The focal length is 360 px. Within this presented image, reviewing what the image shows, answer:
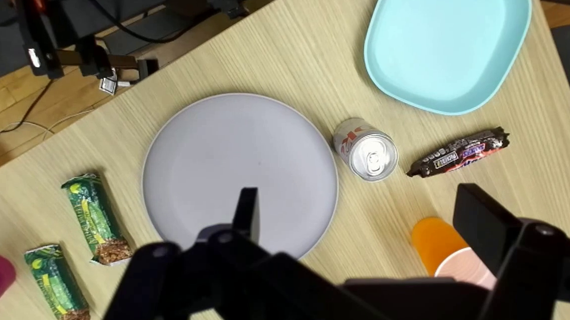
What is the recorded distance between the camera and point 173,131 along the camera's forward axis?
47.6 centimetres

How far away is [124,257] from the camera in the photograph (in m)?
0.517

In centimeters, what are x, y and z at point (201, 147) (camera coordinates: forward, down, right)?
(48.8, -1.6, -11.2)

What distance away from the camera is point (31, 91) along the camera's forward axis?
1.182m

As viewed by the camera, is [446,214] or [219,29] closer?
[446,214]

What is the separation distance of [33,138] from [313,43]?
3.808 ft

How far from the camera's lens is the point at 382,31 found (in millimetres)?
458

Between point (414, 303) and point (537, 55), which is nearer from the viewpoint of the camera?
point (414, 303)

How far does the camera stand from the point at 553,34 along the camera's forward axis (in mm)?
739

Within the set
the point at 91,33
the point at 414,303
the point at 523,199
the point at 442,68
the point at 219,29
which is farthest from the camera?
the point at 219,29

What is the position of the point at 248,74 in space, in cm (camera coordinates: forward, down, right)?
(46.9, -11.0, -4.7)

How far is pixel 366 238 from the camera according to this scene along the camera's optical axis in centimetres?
53.9

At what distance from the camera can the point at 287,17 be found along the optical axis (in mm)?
452

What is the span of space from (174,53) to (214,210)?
81.0cm

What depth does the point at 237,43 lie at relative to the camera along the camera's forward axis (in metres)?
0.458

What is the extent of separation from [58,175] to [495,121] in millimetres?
600

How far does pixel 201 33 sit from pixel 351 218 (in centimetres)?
86.1

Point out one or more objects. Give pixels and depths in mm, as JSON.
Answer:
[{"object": "orange cup", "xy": [435, 242], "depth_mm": 467}, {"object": "grey plate", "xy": [240, 158], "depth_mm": 494}, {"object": "silver Coke can", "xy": [365, 150], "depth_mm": 394}, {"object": "turquoise tray", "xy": [445, 48], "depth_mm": 467}]
